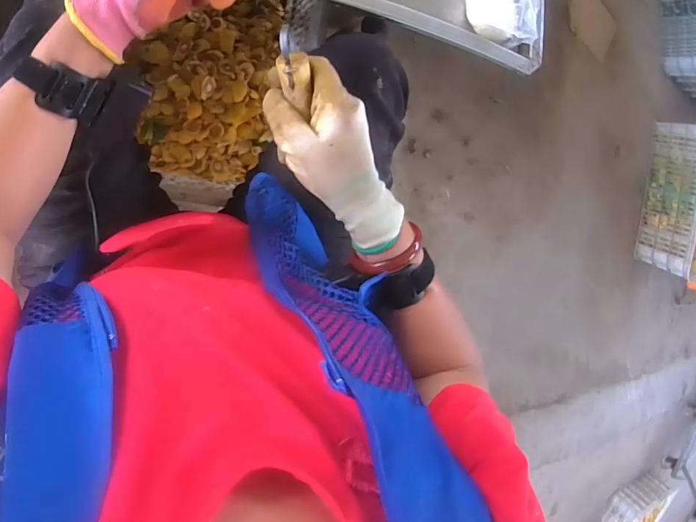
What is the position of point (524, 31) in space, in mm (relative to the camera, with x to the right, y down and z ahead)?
(261, -298, 529)

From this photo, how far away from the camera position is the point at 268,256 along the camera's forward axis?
40.0 centimetres

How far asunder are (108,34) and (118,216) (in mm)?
214

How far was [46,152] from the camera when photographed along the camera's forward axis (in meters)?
0.268

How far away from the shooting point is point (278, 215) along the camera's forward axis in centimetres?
43.5

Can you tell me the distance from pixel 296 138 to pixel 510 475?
0.270 metres

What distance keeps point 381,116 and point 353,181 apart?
17.6 cm

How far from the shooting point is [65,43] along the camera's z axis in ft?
0.808

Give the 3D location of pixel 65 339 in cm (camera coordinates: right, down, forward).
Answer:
(-14.1, 4.3, 19.6)

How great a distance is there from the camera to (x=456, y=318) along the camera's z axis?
0.412 m

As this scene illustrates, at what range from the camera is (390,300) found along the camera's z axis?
38.9 centimetres

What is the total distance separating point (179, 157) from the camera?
751 millimetres

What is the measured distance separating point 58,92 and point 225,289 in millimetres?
186

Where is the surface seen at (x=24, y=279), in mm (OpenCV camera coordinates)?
(-370, 26, 428)

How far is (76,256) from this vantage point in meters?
0.355

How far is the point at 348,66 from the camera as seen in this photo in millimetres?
465

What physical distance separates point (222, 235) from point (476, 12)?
469 millimetres

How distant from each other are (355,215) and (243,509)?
0.777 ft
